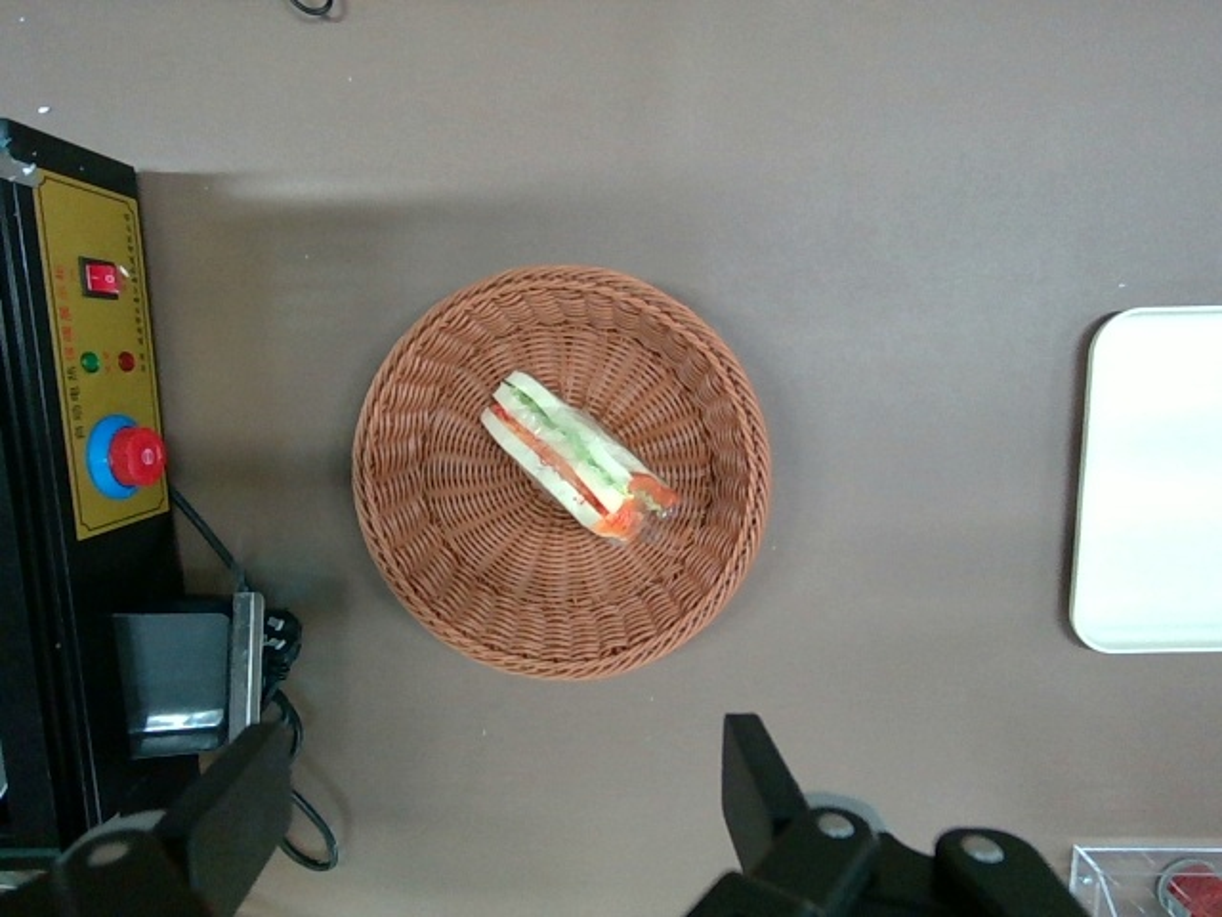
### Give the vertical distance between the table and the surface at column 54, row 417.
12.8 cm.

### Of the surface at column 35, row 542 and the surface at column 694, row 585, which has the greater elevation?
The surface at column 35, row 542.

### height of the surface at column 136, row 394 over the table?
4.7 cm.

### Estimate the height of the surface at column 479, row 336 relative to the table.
2.7 cm.

